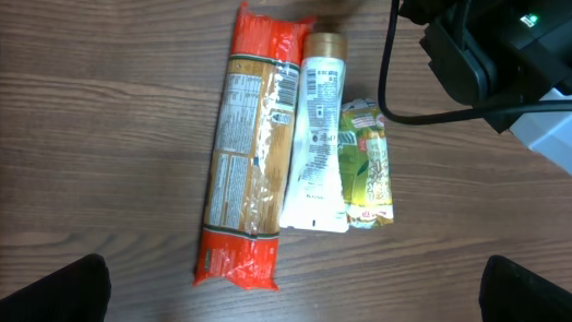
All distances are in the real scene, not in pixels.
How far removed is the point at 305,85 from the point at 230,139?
3.74 inches

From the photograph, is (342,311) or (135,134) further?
(342,311)

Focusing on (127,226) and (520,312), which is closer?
(520,312)

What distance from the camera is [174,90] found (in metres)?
0.384

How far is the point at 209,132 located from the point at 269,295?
19.8 cm

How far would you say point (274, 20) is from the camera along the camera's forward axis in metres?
0.366

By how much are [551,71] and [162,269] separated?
381 millimetres

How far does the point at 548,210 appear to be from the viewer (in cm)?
47.1

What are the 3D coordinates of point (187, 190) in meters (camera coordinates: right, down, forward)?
(-0.108, 0.032, 0.391)

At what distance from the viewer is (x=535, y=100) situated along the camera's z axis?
0.187 meters

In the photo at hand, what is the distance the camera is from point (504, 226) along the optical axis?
0.460 metres

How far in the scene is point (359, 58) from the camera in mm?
418

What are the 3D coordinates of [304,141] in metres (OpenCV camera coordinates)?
(0.019, -0.021, 0.374)

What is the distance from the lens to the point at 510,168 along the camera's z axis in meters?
0.459

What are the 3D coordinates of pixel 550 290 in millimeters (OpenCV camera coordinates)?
(53, 26, 71)

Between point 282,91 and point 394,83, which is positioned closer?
point 282,91

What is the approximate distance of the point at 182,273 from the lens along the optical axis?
0.394m

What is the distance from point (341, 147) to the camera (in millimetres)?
377

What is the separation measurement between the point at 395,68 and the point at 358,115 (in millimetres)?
102

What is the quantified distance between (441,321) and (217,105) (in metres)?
0.385

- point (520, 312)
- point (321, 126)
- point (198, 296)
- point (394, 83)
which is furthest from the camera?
point (394, 83)

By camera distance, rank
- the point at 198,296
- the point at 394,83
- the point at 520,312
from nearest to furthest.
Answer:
the point at 520,312 → the point at 198,296 → the point at 394,83

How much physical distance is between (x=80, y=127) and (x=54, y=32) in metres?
0.101
